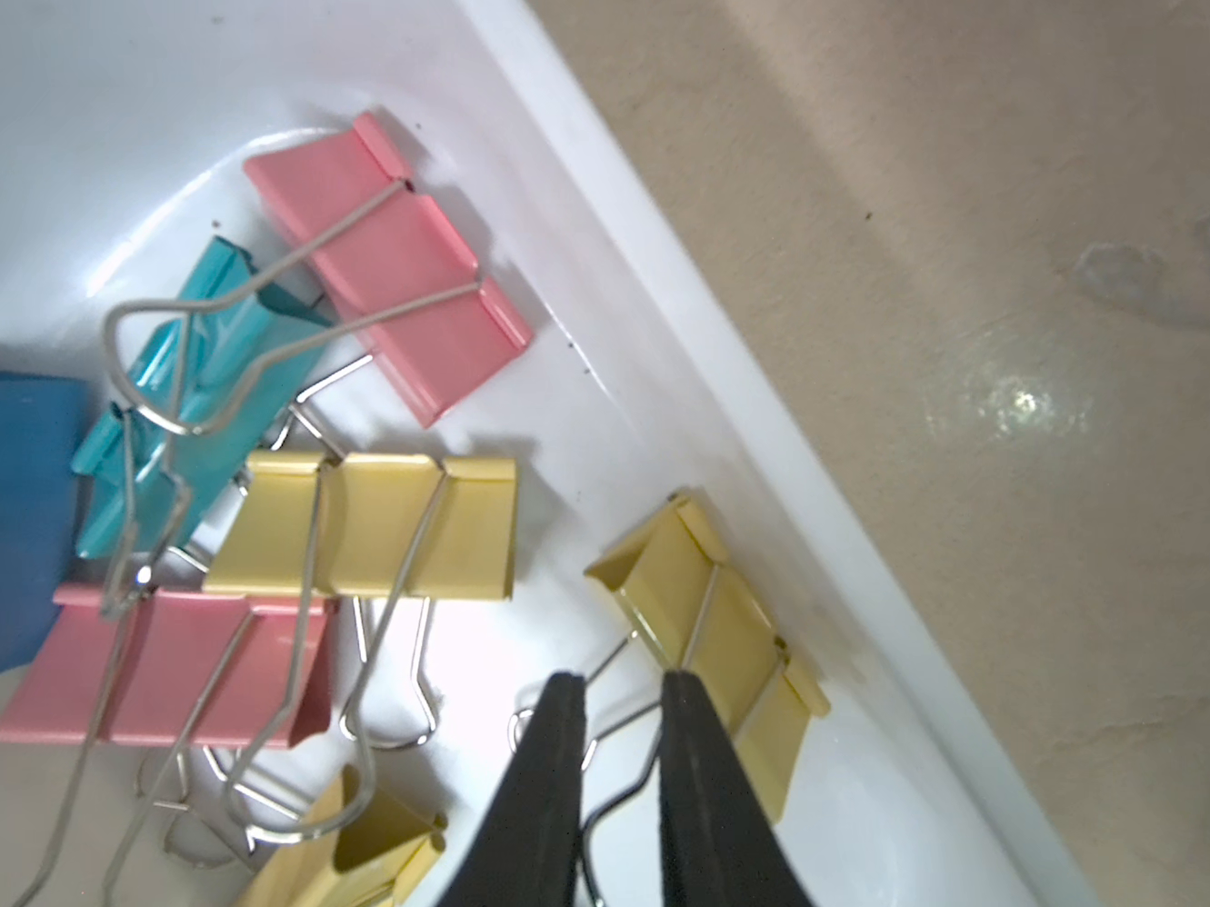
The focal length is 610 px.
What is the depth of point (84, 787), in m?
0.122
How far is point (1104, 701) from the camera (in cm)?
13.9
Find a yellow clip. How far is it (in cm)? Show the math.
Position in the image: (672, 581)
Edges: (635, 530), (799, 750)
Apparent size = sqrt((799 - 635)**2 + (750 - 530)**2) = 274 px
Actual size ~ 5.2 cm
Distance = focal length * actual size / apparent size = 610 * 5.2 / 274 = 11.6 cm
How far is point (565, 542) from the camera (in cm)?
13.1
